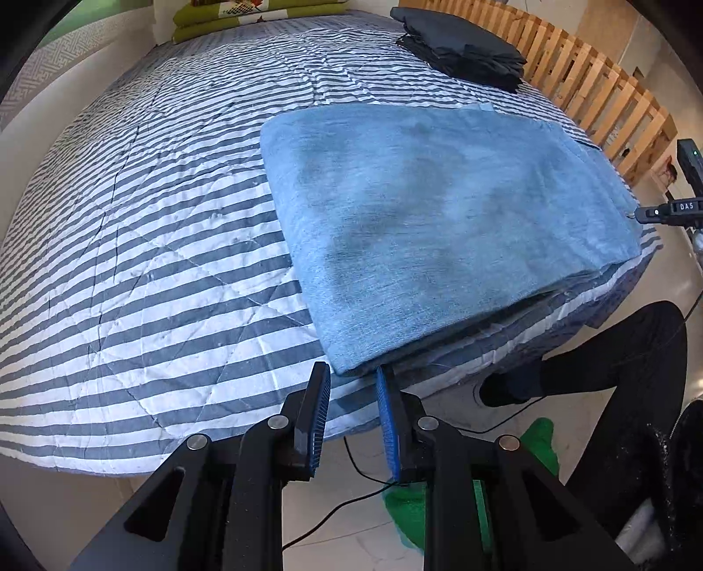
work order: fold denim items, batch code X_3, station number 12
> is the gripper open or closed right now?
the gripper is open, with a gap between its fingers.
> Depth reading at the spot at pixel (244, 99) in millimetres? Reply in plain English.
The distance between the lens and the spot at pixel (244, 99) is 283 mm.
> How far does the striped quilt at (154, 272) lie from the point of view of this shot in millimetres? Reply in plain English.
From the lens, the striped quilt at (154, 272) is about 171 mm away.
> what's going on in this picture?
a black two-fingered gripper is held in front of a bed with a striped cover, where a piece of light blue denim-like fabric is laid out near a dark folded pile, with someone's leg in black at the right.
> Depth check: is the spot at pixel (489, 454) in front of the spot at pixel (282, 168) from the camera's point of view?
Yep.
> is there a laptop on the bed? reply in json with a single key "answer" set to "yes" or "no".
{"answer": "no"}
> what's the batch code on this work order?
the batch code is X_3.
